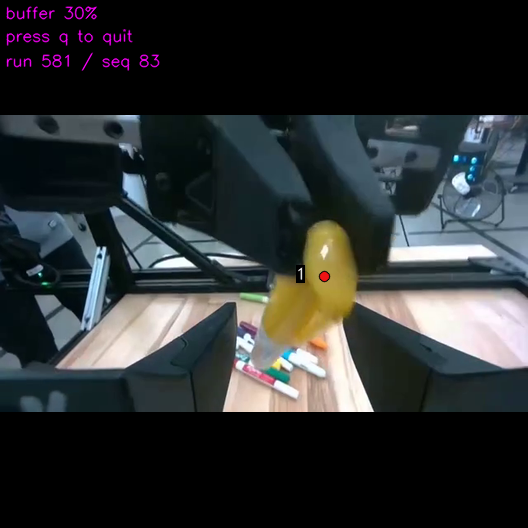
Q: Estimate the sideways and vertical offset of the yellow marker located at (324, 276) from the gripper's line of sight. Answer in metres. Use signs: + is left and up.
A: [0.000, 0.037]
